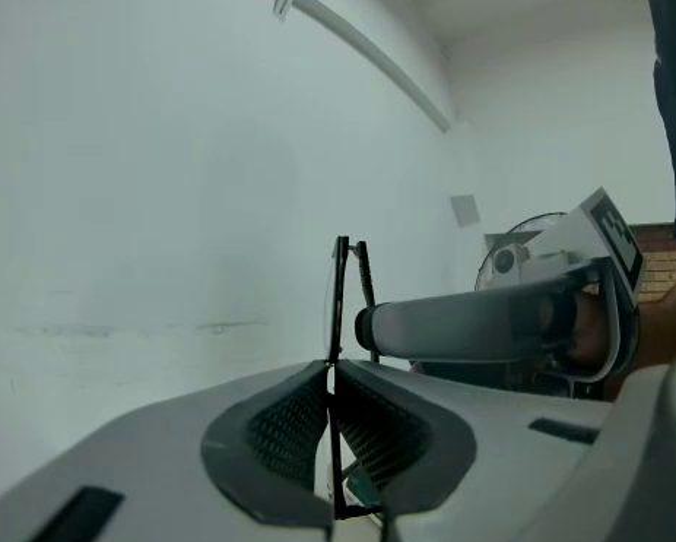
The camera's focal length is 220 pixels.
Question: Point column 393, row 56 is how far from the camera? Use mm. Answer in JSON.
Answer: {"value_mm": 786}

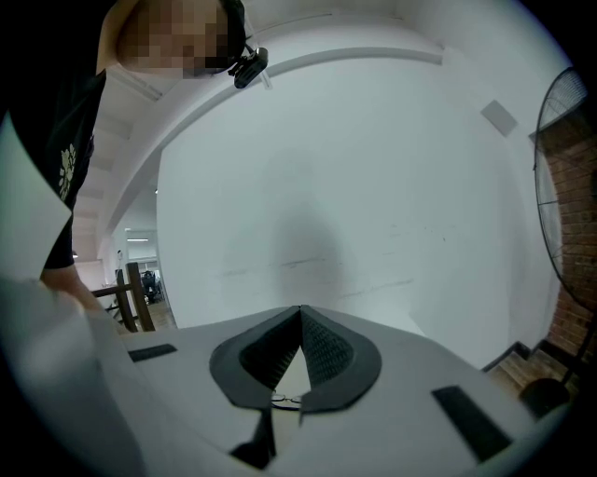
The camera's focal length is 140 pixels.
Question: Point column 420, row 231 is how far from the camera? Use mm. Answer in JSON.
Answer: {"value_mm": 412}

